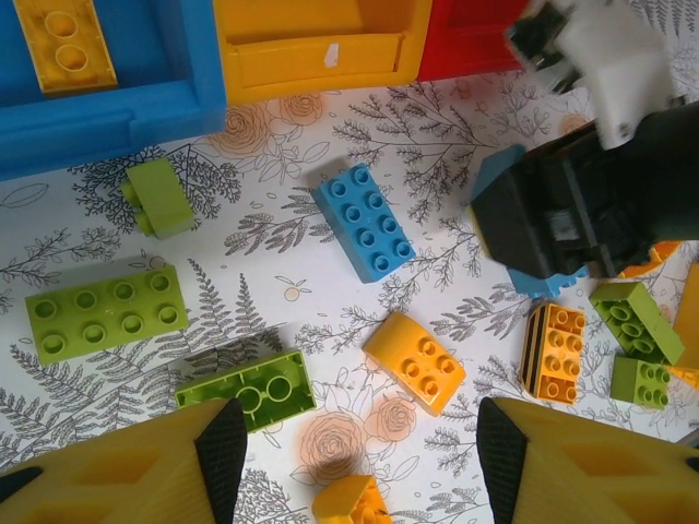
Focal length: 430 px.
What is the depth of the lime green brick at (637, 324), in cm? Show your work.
Real size ≈ 3.8 cm
Edges: (617, 338), (659, 309)
Apparent size = √((659 - 617)² + (338 - 309)²) = 51 px
Depth = focal length × real size / apparent size = 430 × 3.8 / 51 = 32.0 cm
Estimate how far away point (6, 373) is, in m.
0.196
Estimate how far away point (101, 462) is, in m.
0.067
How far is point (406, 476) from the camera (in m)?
0.257
